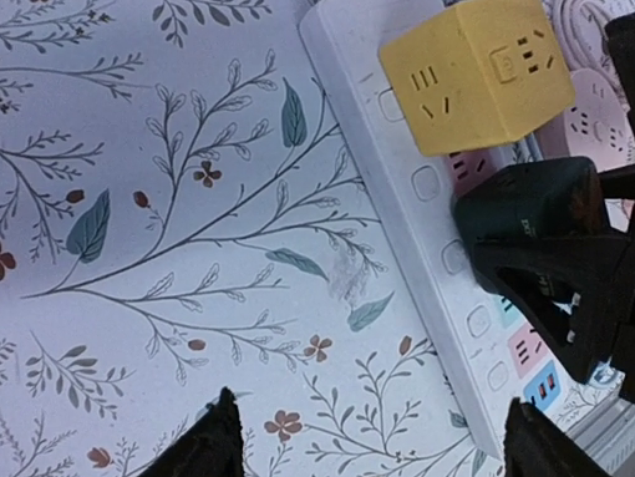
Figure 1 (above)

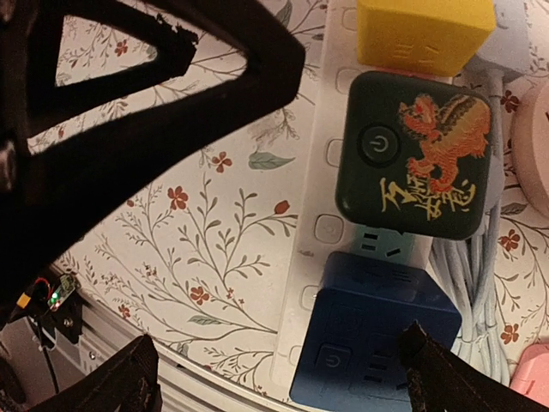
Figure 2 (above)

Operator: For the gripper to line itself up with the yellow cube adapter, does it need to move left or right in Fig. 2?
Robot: right
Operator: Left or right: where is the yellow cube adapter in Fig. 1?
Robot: right
